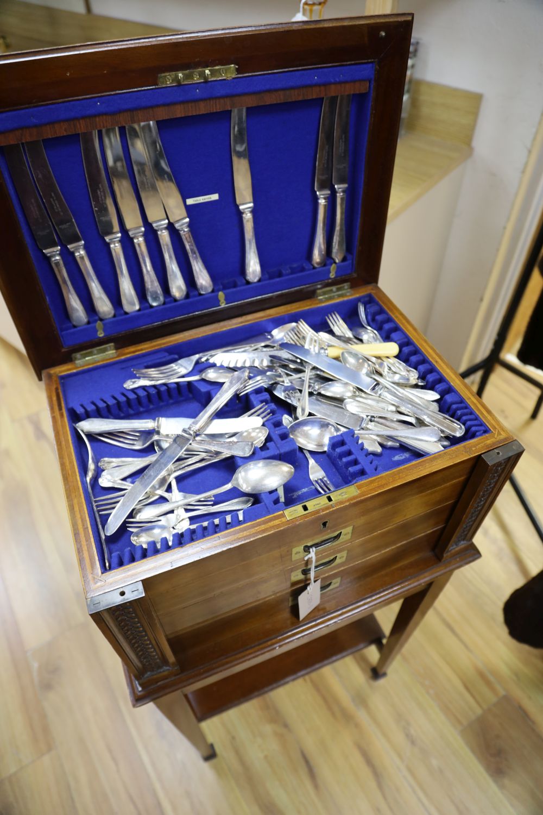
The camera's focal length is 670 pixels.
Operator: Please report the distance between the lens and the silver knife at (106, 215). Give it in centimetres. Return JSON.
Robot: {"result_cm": 77.4}
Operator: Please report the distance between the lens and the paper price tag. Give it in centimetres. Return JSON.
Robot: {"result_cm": 78.3}
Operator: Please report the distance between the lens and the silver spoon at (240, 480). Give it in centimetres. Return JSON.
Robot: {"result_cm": 72.7}
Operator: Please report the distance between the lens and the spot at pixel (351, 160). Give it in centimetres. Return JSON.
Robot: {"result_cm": 84.5}
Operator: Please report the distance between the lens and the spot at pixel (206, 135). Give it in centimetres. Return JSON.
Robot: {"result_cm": 76.7}
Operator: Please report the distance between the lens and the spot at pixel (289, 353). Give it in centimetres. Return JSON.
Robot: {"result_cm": 85.4}
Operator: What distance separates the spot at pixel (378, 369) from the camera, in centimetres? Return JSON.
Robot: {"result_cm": 83.3}
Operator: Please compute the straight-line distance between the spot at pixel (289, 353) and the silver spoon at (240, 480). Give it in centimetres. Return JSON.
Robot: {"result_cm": 20.4}
